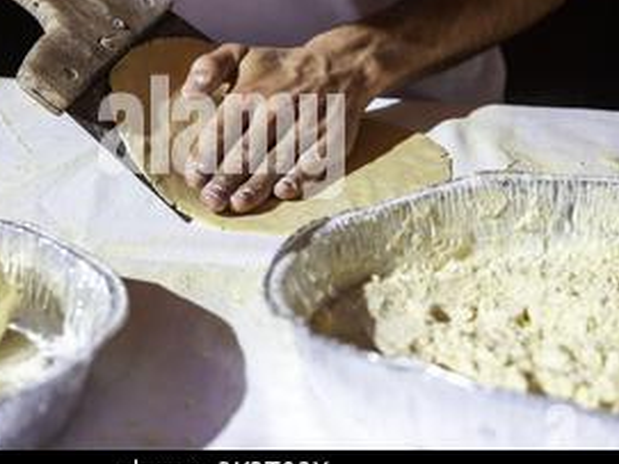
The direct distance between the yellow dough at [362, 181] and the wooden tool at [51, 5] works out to 0.27 m.
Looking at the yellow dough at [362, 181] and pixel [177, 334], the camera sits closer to pixel [177, 334].
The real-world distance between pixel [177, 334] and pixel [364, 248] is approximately 0.14 m.
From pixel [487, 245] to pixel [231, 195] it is 0.21 m.
